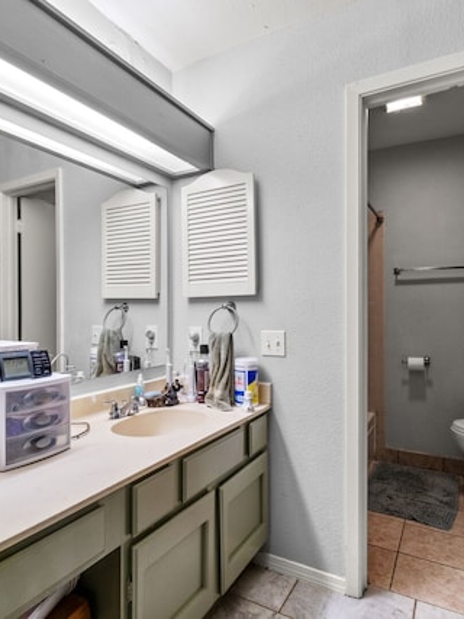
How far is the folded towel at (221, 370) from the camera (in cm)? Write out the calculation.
Edges: (224, 332), (218, 407)
Actual span: about 34.9 cm
Span in pixels = sqrt((224 - 218)^2 + (407 - 332)^2) = 75 px
Focal length: about 400 px
Depth = focal length * actual span / span in pixels = 400 * 34.9 / 75 = 186.1 cm
